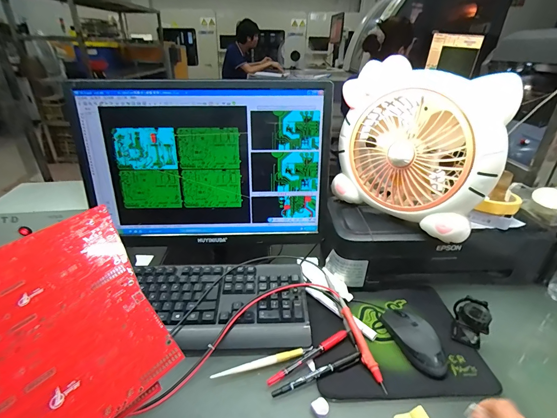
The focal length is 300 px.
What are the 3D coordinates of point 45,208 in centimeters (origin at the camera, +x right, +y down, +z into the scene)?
(-42.1, -0.1, 54.7)

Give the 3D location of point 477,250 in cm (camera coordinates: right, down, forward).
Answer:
(35.7, 7.4, 54.4)

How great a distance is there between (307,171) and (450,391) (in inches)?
14.98

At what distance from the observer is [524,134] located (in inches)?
44.68

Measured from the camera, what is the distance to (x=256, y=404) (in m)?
0.382

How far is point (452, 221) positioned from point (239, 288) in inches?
13.98

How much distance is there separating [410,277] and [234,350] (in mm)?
336

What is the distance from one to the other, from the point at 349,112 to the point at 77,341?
1.646ft

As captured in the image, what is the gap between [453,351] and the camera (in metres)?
0.453

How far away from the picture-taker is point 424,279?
1.850 feet

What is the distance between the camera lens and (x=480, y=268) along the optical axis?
22.10 inches

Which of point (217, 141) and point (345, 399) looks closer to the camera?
point (345, 399)

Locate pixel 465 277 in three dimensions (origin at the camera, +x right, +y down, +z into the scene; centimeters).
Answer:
(35.4, 12.9, 57.3)

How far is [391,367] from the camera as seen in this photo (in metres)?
0.426

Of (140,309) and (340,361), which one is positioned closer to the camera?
(140,309)

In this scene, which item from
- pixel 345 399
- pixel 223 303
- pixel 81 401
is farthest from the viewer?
pixel 223 303

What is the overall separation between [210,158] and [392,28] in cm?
125.3

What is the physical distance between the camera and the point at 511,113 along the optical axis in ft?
1.297

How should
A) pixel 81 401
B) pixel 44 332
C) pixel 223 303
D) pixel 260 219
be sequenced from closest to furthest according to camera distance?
pixel 81 401, pixel 44 332, pixel 223 303, pixel 260 219

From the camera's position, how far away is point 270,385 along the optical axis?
1.316ft

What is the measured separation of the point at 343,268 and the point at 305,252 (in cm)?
13.7

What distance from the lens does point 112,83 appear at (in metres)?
0.462

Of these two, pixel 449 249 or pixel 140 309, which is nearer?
pixel 140 309
